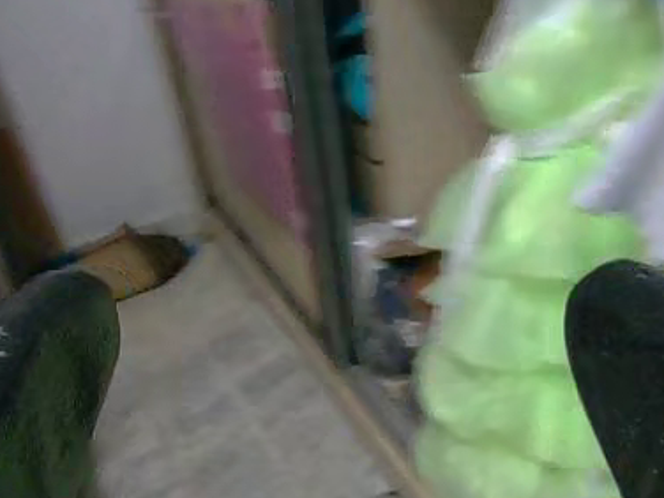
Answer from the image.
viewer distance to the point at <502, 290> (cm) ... 75.5
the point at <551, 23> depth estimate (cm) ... 66.3
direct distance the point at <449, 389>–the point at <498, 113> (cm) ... 30.6
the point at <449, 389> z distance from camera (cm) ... 81.2
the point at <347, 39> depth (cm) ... 94.9
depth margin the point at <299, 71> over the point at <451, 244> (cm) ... 13.3
